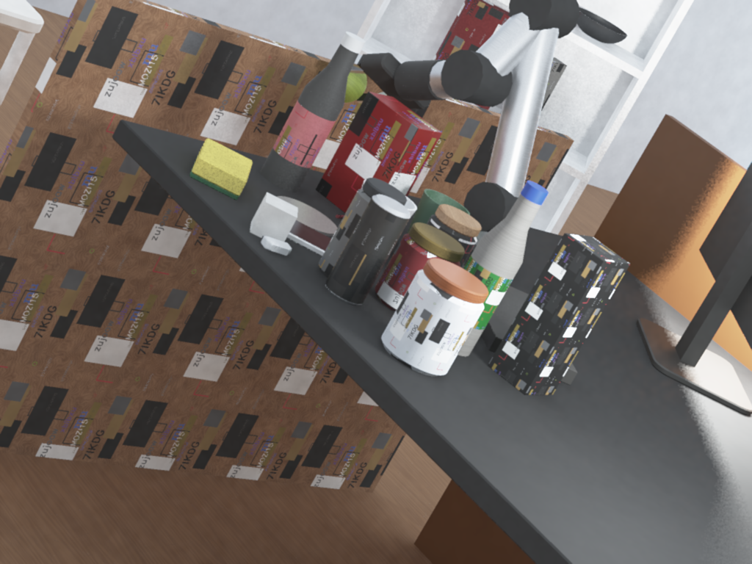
(1) Check the photo: how much farther is the spot at pixel <280, 120> than the box at <558, 314>? A rough figure will do.
Solution: about 64cm
(2) how about the can at <367, 250>, is it farther than 400cm from the camera
Solution: no
(3) I'd like the distance from the camera to the bottle at <311, 119>. A rough figure will do.
Solution: about 279cm
(4) Of the spot at pixel <534, 362> and the spot at pixel <736, 31>, which has the smaller depth?
Solution: the spot at pixel <534, 362>
(5) What distance separates the spot at pixel <444, 51> from the camera? A rough figure will do.
Solution: about 460cm
(6) Depth estimate for the spot at pixel <382, 154>, please. A rough figure will do.
Solution: about 284cm
